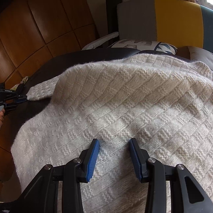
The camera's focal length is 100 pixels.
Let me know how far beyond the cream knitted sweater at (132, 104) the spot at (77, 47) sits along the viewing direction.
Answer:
~940 mm
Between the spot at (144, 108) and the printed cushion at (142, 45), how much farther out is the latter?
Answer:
~412 mm
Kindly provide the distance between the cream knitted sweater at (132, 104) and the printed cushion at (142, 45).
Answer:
~602 mm
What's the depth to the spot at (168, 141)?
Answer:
~92 mm
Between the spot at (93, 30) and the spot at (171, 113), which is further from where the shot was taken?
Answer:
The spot at (93, 30)
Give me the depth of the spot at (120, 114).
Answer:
~136 mm
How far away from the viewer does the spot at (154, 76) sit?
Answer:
~126 mm
